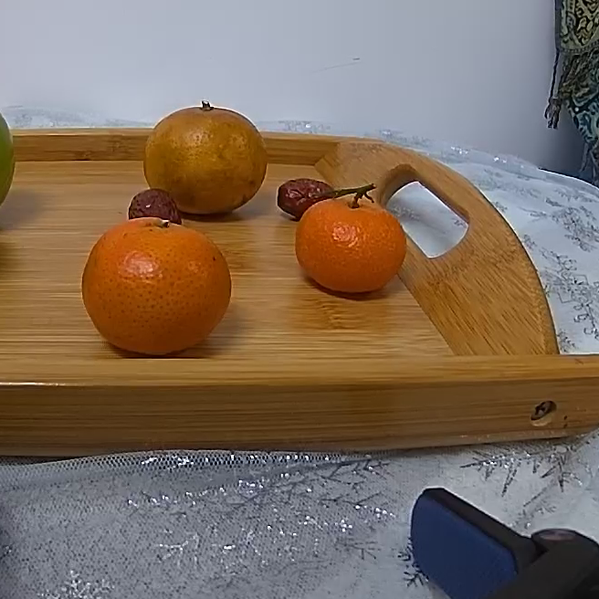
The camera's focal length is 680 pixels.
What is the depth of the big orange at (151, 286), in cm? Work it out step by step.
True size ≈ 4.3 cm
Edges: (85, 267), (226, 309)
Size in pixels = sqrt((226 - 85)^2 + (309 - 267)^2) = 147 px
Distance from the camera = focal length * true size / size in pixels = 680 * 4.3 / 147 = 19.9 cm
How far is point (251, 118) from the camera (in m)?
0.71
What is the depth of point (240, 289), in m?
0.24
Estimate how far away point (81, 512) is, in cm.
15.7
